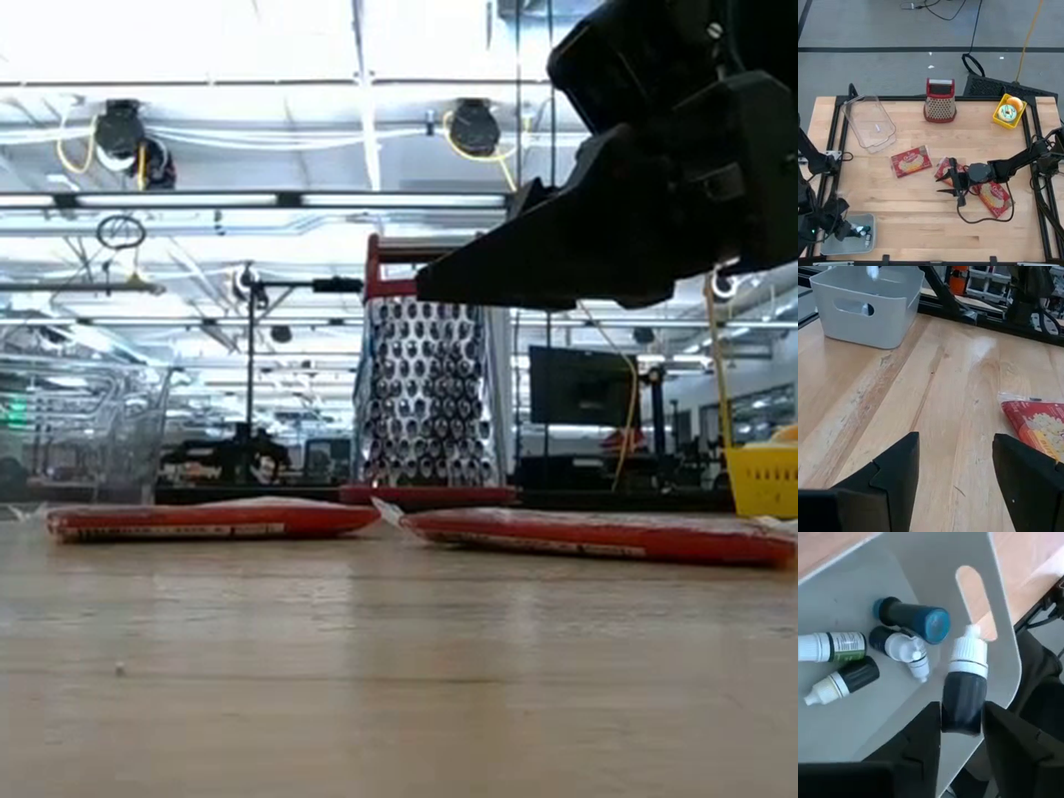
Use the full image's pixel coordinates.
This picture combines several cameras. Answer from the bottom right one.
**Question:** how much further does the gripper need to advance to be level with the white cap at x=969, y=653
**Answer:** 0.5 cm.

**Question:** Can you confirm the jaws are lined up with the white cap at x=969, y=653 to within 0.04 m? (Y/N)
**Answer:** Y.

